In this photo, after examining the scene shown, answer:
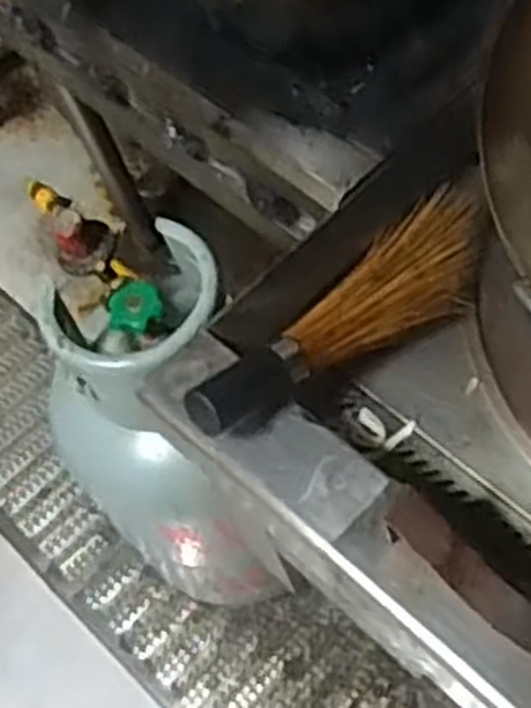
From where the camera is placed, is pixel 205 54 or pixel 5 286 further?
pixel 5 286

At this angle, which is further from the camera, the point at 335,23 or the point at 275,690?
the point at 275,690

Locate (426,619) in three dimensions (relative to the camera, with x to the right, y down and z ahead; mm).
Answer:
(113, 187, 676)

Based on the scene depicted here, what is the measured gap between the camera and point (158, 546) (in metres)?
1.454

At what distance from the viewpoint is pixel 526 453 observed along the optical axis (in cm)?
78.4

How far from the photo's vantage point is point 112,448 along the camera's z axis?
1.173 meters

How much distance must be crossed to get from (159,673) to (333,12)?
39.69 inches

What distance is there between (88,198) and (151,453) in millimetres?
972

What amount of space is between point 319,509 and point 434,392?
166 mm

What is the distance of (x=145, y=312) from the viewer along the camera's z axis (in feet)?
3.411

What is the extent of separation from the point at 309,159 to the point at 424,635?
0.483 m

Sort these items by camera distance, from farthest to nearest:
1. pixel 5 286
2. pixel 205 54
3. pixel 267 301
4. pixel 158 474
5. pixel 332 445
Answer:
1. pixel 5 286
2. pixel 158 474
3. pixel 205 54
4. pixel 267 301
5. pixel 332 445

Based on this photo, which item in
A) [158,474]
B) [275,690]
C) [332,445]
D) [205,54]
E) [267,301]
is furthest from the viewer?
[275,690]

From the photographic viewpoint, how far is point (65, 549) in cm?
163.8

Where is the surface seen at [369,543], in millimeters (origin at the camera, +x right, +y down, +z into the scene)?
(76, 138, 707)

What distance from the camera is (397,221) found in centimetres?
86.4

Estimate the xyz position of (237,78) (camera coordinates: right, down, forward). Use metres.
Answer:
(-0.025, -0.269, 0.971)

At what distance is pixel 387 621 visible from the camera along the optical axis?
0.700m

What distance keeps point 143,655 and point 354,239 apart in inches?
34.99

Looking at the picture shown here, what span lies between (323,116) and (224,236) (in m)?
0.913

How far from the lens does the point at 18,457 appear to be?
173.8 centimetres

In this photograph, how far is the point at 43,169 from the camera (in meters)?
2.029

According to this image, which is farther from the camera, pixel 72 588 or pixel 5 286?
pixel 5 286
